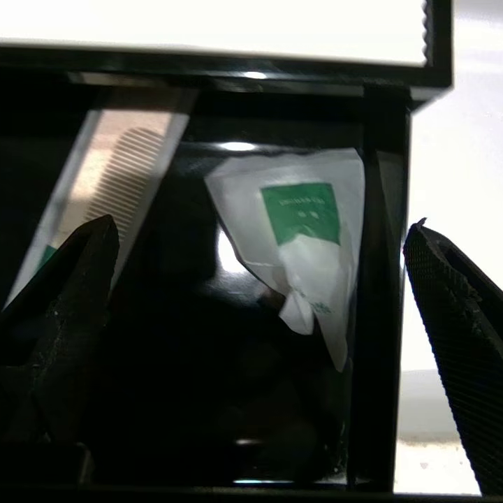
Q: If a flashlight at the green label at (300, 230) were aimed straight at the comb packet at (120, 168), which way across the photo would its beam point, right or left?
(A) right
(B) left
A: (B)
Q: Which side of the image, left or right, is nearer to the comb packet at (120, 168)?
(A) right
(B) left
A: (B)
